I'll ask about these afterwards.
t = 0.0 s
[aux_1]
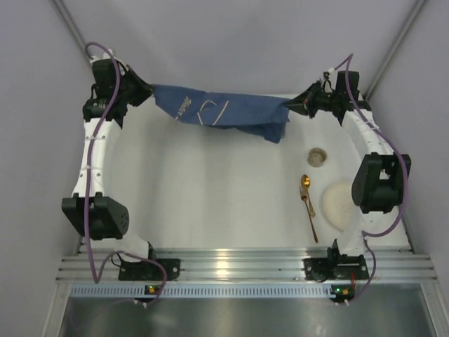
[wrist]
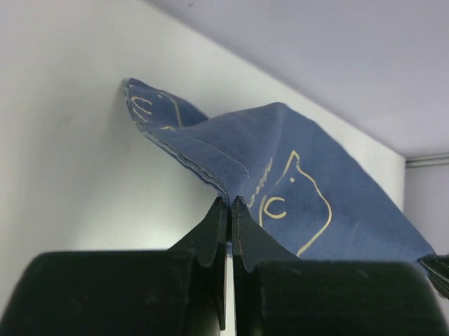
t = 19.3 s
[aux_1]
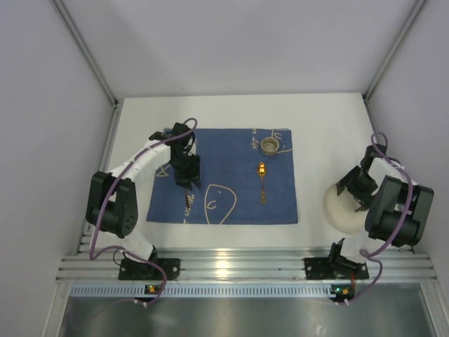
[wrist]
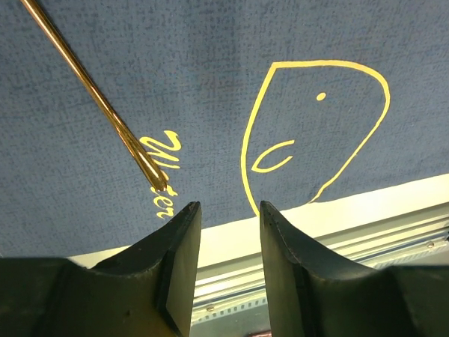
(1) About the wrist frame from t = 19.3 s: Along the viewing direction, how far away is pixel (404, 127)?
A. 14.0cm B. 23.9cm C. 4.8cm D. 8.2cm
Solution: B.
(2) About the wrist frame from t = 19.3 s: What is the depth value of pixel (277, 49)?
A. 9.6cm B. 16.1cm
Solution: B.
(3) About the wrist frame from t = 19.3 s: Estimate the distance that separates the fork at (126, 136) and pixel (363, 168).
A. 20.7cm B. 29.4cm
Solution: A.
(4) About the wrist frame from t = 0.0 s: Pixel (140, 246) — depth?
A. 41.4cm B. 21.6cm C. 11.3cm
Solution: A.
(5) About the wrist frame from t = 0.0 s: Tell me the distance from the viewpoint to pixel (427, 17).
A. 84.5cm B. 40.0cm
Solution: B.
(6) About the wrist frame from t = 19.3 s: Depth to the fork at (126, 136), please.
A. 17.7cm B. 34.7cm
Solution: A.
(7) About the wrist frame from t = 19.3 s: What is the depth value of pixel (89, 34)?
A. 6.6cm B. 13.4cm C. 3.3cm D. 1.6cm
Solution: B.
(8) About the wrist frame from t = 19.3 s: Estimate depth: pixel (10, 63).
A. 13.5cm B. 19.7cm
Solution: A.
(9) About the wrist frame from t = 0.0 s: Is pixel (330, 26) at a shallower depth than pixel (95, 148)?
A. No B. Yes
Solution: A.
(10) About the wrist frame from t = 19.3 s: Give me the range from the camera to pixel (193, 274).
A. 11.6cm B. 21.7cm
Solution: A.
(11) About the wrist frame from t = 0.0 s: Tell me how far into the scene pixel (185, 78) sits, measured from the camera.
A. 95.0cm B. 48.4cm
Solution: B.
